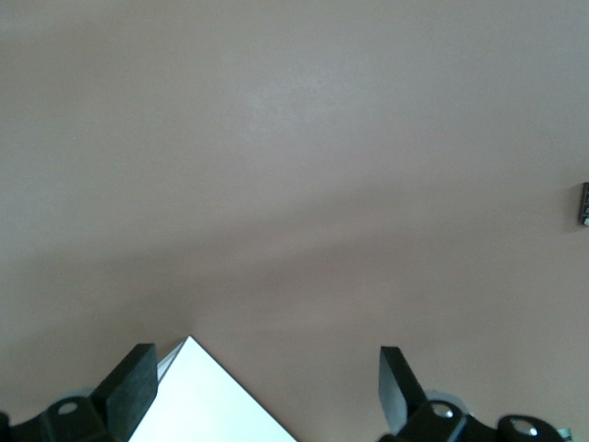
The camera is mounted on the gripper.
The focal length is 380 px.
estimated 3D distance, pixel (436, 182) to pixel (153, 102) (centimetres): 41.3
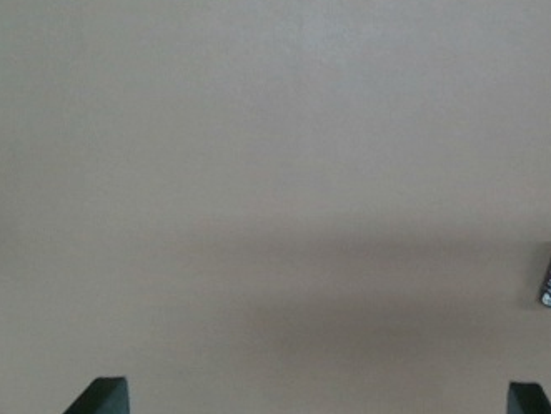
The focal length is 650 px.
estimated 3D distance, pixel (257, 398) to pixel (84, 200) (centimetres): 25.8
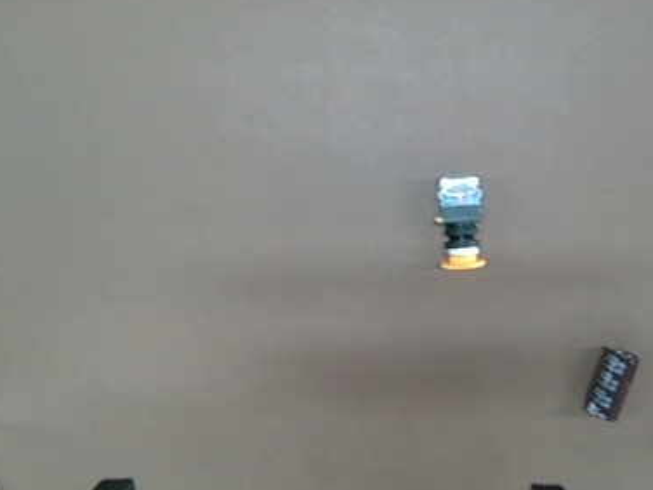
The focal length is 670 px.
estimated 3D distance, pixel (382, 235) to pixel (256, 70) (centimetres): 18.1
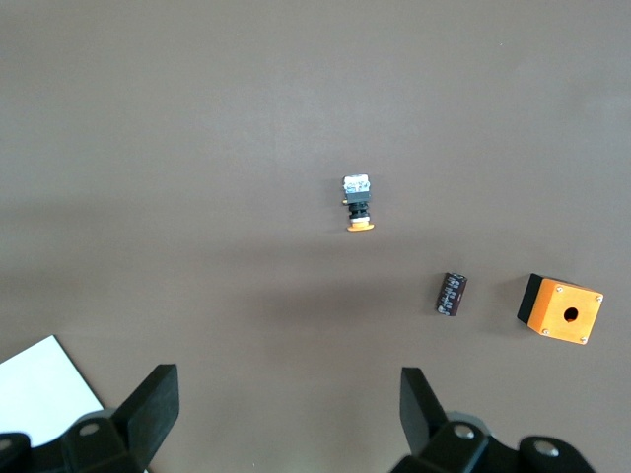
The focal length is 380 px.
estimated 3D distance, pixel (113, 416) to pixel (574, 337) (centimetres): 61.6
